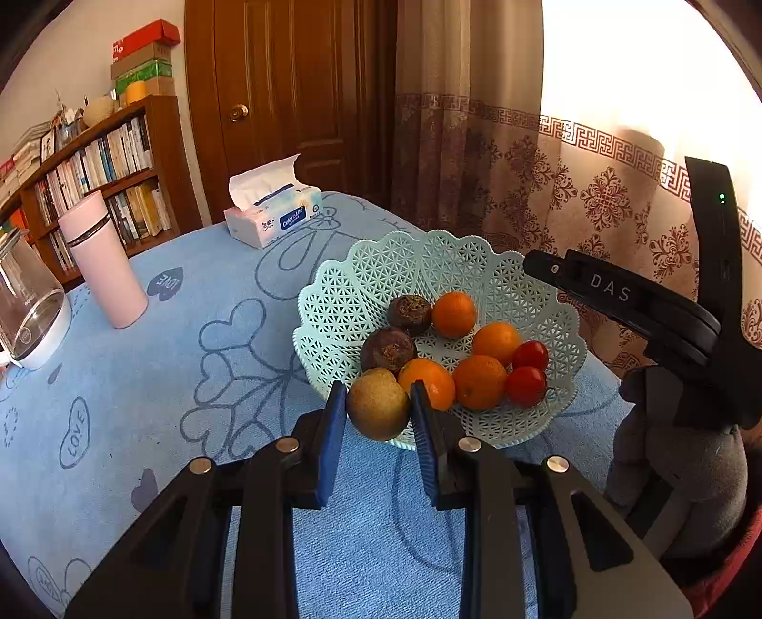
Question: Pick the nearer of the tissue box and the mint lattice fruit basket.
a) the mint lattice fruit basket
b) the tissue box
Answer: a

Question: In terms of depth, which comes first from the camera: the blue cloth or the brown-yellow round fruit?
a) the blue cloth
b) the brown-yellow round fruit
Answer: b

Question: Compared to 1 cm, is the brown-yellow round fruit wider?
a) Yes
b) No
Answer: a

